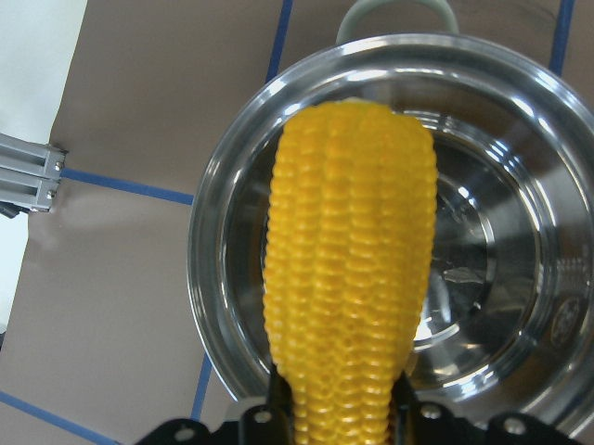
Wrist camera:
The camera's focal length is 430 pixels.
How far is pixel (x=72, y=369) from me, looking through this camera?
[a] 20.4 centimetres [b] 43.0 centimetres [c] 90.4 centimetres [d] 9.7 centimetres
b
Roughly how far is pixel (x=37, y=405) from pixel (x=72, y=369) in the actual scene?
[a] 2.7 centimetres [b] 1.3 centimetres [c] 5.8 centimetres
c
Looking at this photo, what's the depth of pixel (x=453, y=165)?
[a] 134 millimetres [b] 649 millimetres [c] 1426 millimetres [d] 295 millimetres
d
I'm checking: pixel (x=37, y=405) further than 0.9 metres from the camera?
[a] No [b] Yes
a
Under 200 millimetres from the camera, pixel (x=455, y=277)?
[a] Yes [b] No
b
